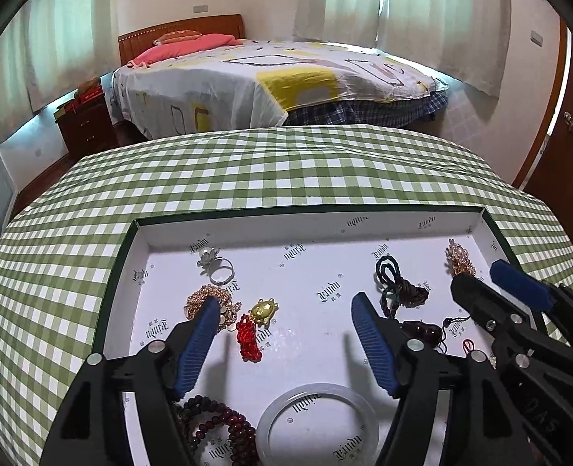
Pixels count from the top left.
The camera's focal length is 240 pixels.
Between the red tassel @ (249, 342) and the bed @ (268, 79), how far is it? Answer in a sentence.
The real-world distance between the bed @ (268, 79) and the red tassel @ (249, 342) is approximately 16.9 in.
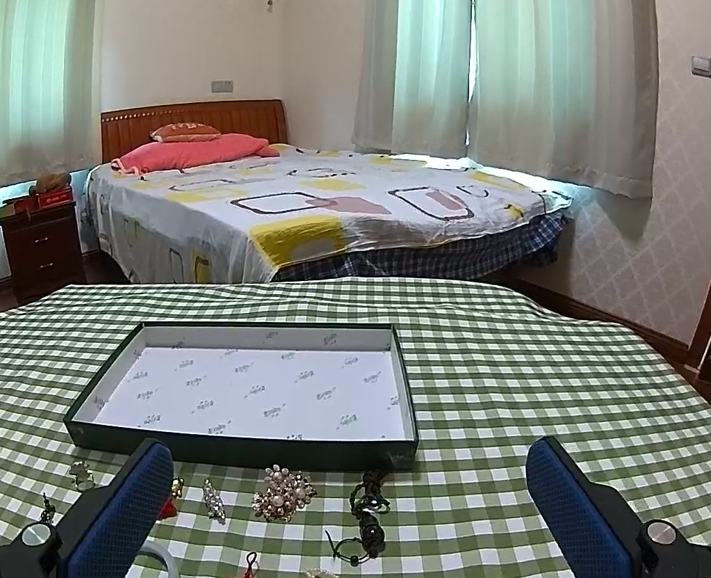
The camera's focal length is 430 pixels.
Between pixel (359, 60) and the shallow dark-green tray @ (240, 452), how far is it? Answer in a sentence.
The real-world distance between the shallow dark-green tray @ (240, 452) and pixel (359, 60) is approximately 102.6 in.
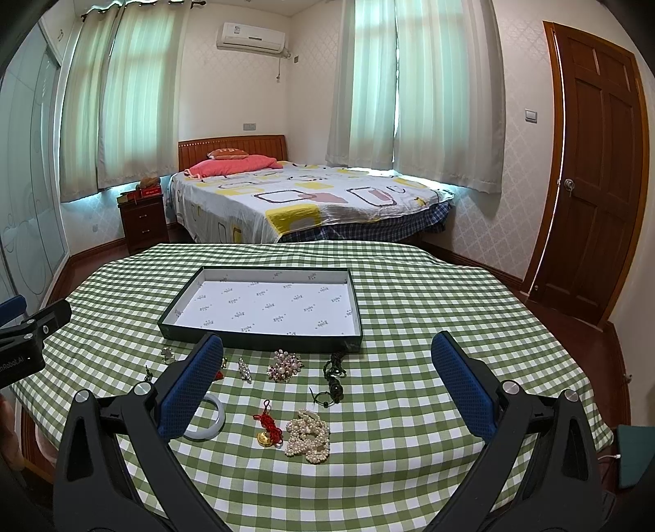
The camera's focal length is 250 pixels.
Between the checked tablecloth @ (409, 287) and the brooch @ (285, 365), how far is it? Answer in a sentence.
The real-world distance between the brooch @ (285, 365) and the checked tablecloth @ (409, 287) is approximately 13.3 in.
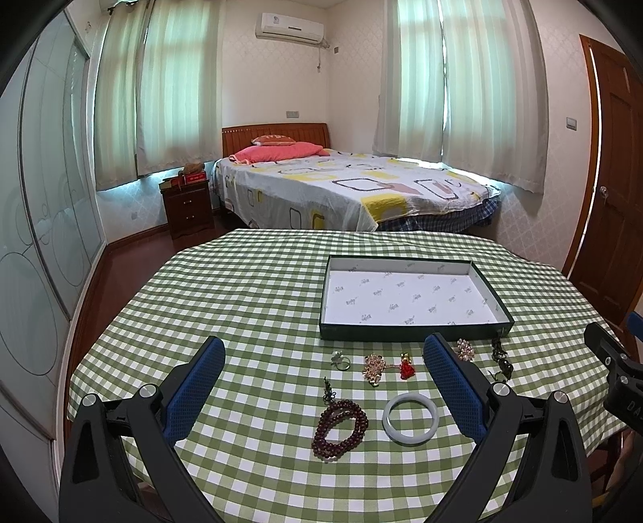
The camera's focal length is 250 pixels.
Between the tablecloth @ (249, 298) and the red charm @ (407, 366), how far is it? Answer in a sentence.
The real-world distance between the red charm @ (407, 366) and the tablecloth @ (249, 298) is approximately 11.9 in.
